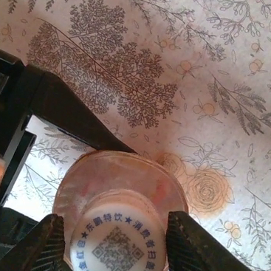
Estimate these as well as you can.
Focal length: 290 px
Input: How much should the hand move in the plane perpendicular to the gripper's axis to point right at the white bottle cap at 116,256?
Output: Right 0.000 m and down 0.006 m
